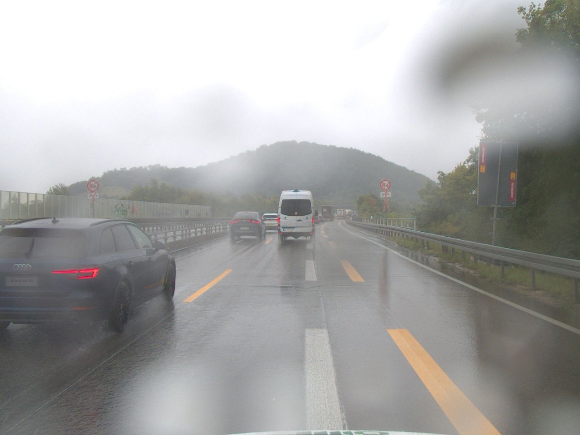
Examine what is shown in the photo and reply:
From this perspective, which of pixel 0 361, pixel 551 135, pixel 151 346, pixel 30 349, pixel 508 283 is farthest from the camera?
pixel 551 135

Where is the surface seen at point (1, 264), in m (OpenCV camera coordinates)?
(-2.84, 0.44, 5.89)

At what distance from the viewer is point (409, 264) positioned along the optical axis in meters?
37.6

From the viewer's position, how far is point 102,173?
121 feet

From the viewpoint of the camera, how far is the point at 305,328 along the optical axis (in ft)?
26.3

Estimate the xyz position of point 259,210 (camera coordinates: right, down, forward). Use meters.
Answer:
(-1.57, -0.36, 29.63)

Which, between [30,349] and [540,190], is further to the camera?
[540,190]

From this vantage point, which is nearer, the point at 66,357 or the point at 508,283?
the point at 66,357

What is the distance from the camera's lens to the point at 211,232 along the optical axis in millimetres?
32596

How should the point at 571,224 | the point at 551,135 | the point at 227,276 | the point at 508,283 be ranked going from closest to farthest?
the point at 508,283
the point at 227,276
the point at 571,224
the point at 551,135

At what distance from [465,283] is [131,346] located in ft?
30.9

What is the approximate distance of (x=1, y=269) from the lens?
6.22m

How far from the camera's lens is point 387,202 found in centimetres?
3793

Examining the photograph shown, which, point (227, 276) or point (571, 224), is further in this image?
point (571, 224)

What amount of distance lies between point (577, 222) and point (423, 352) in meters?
14.1

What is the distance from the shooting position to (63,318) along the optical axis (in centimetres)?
630

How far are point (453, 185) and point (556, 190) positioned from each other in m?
26.1

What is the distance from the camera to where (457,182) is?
46.9 meters

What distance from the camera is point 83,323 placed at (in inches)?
250

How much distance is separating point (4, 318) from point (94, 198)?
31997 millimetres

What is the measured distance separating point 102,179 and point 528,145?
2549cm

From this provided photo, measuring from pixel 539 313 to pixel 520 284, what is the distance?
13.8 ft

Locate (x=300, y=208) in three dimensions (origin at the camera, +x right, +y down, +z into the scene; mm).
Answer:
(533, -444, 29716)
